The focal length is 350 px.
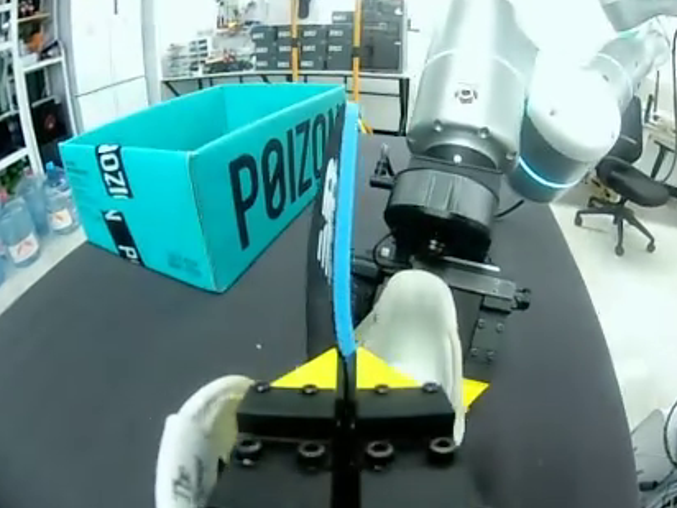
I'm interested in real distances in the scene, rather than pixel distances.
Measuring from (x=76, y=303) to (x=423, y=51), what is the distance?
2.911 metres

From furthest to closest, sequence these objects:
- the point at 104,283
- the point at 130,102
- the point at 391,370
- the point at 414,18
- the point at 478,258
1. the point at 130,102
2. the point at 414,18
3. the point at 104,283
4. the point at 478,258
5. the point at 391,370

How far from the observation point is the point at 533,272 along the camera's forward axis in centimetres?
38.9

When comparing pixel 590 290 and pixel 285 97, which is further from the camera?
pixel 590 290

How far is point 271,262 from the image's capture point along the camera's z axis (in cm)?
40.8

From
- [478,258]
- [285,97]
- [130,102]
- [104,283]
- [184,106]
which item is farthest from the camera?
[130,102]

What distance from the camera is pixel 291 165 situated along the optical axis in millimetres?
448

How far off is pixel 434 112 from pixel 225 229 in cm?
23.0

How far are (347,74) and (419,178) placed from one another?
101.26 inches

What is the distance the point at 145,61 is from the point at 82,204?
10.415 feet

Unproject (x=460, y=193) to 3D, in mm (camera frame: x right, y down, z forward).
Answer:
(67, -33, 180)

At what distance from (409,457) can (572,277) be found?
420 mm

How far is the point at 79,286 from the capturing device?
354mm

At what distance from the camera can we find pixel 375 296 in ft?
0.870

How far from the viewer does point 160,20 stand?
2.375 m

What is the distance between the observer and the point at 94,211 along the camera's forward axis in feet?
1.227

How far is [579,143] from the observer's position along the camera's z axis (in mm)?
244

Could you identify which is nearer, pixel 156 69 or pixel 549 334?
pixel 549 334

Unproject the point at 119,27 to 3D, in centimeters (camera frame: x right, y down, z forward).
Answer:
(-193.6, -192.1, 207.0)

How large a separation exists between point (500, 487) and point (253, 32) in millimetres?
3135

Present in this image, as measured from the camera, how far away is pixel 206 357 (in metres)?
0.289

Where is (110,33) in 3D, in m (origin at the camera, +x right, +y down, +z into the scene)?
(-1.964, -1.822, 2.019)

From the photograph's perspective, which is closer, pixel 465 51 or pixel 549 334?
pixel 465 51
